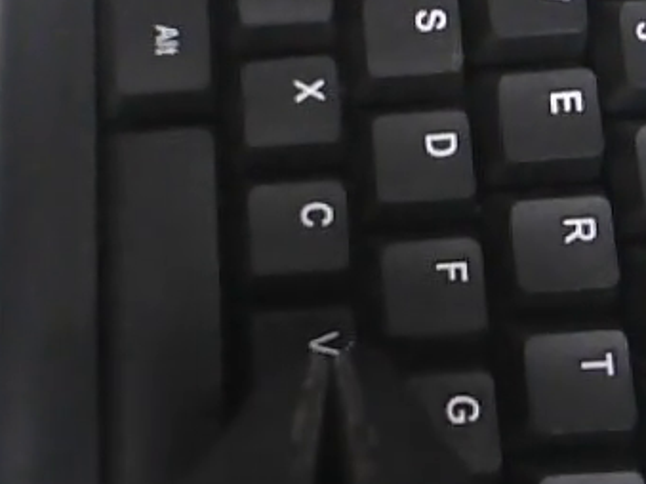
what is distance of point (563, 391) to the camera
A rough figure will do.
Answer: 13 centimeters.
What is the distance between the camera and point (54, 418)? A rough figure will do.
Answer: 13 centimeters.
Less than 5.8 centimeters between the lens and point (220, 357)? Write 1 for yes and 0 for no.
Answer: 0
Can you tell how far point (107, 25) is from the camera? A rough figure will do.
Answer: 14 centimeters.
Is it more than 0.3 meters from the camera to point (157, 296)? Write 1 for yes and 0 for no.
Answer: 0
